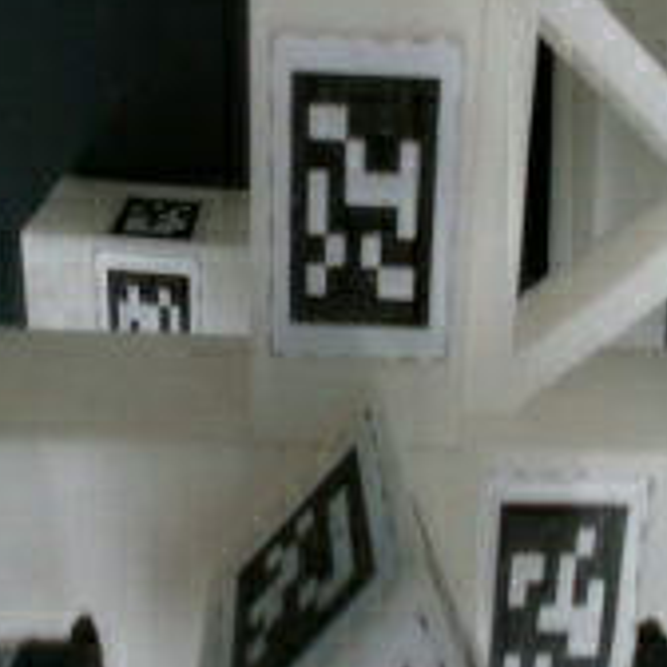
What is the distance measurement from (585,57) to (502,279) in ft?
0.07

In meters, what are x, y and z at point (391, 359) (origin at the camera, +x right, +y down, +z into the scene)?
(0.008, 0.002, 0.090)

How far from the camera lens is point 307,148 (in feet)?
0.28

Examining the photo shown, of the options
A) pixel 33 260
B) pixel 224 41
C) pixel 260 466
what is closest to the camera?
pixel 260 466

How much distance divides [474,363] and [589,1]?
3.4cm

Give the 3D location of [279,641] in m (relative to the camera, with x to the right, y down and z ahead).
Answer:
(-0.006, 0.020, 0.072)

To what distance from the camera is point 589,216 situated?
0.16 m

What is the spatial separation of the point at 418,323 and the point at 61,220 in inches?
4.26

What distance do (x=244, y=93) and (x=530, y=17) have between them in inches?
4.11

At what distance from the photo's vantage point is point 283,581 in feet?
0.26

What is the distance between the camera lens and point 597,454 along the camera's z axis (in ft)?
0.31

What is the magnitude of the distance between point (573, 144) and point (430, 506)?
106 mm

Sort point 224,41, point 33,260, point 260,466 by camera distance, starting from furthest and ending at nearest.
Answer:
1. point 224,41
2. point 33,260
3. point 260,466

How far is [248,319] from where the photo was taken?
0.16 metres

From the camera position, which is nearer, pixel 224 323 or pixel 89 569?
pixel 89 569

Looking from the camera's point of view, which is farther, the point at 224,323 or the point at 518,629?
the point at 224,323

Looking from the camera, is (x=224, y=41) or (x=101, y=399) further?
(x=224, y=41)

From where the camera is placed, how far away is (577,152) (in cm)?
17.3

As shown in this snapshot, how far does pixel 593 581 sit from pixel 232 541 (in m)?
0.06

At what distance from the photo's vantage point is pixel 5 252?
183 millimetres

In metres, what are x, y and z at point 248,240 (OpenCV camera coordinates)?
(-0.022, -0.014, 0.162)

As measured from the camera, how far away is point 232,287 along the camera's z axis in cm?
16.0

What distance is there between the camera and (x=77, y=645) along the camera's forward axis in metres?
0.07
